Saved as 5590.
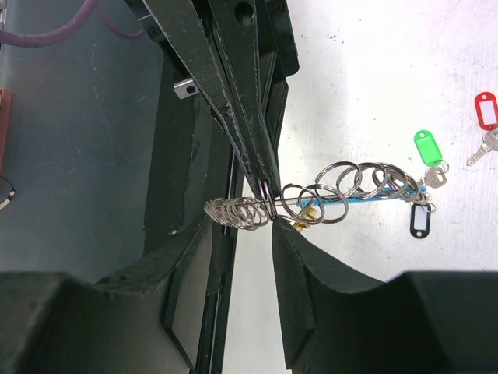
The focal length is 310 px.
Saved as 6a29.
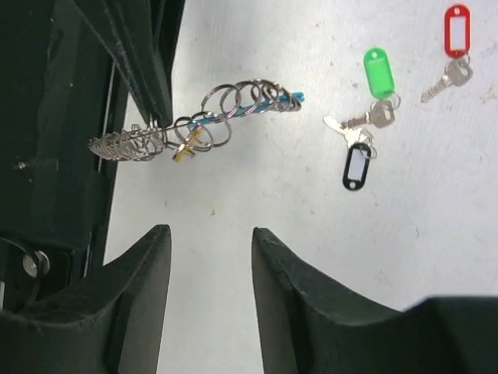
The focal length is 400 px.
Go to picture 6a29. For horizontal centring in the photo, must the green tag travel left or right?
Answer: left
